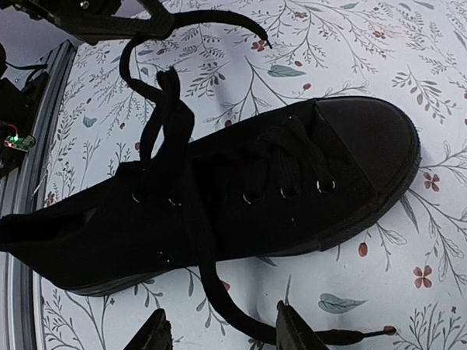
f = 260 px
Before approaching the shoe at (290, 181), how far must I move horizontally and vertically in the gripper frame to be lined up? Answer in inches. Right 1.1 inches, then up 1.6 inches
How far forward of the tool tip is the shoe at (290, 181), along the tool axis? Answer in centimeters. 3.9 centimeters
